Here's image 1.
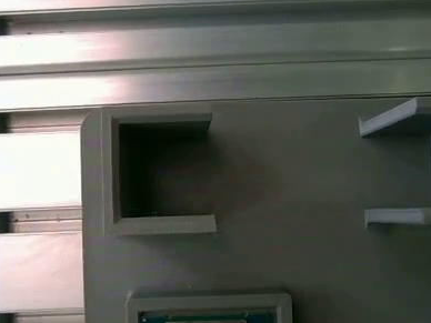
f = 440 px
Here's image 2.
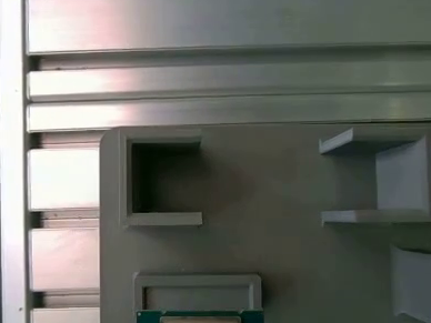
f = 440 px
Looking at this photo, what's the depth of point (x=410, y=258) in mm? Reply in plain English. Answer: I'd estimate 208 millimeters.
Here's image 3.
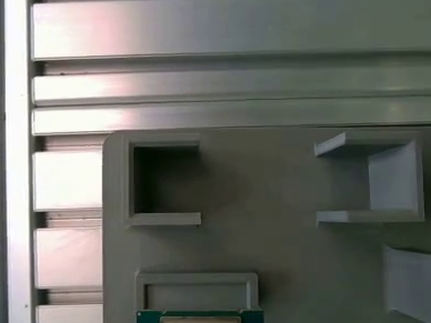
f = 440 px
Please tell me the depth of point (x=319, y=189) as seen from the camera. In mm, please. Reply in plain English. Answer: Its depth is about 229 millimeters.
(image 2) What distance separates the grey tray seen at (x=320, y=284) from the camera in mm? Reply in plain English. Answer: Maybe 215 millimeters.
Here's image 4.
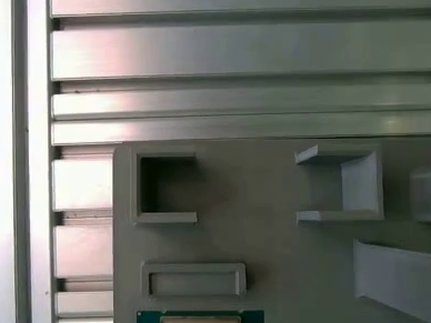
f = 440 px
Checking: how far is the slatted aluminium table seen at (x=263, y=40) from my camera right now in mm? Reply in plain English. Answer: The slatted aluminium table seen at (x=263, y=40) sits about 280 millimeters away.
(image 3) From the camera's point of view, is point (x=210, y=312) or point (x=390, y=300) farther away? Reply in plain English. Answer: point (x=390, y=300)
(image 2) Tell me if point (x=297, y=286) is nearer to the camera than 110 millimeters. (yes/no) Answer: No.
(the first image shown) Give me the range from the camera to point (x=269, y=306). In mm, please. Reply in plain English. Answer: Close to 157 millimeters.
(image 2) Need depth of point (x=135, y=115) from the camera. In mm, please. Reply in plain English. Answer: About 223 millimeters.
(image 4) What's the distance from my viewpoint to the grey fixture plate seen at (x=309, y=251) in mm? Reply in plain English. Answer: It's roughly 262 millimeters from the lens.
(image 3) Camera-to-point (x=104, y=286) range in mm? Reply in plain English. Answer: 212 millimeters from the camera.
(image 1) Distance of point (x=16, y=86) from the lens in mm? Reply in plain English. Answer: Close to 173 millimeters.
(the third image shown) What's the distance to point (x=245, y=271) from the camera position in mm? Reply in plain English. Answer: Approximately 220 millimeters.
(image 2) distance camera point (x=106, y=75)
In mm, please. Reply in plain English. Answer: 224 millimeters or so.
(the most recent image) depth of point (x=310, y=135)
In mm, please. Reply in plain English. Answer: Around 276 millimeters.
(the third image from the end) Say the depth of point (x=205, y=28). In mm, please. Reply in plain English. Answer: About 231 millimeters.
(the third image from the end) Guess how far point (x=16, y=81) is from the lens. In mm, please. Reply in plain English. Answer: 218 millimeters from the camera.
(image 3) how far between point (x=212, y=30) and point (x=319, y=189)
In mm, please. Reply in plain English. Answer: Around 100 millimeters.
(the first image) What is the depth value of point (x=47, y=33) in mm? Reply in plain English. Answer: Point (x=47, y=33) sits about 176 millimeters away.
